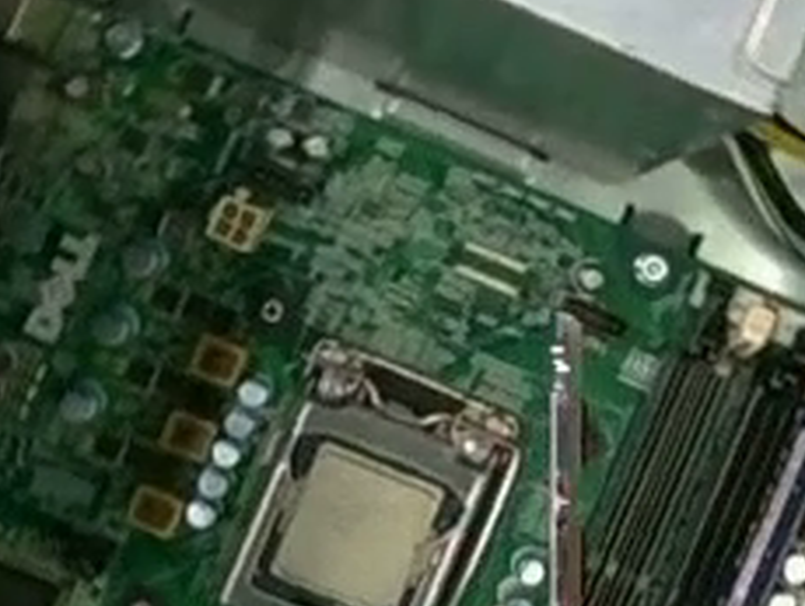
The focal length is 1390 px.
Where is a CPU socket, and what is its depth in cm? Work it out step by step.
Pixel: (379, 506)
Edges: (273, 478), (478, 558)
Apparent size = sqrt((478 - 273)^2 + (558 - 478)^2) = 220 px
Actual size ≈ 5.0 cm
Depth = focal length * actual size / apparent size = 1390 * 5.0 / 220 = 31.6 cm
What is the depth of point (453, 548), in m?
0.32
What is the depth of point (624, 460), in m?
0.32
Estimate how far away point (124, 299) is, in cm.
31.9
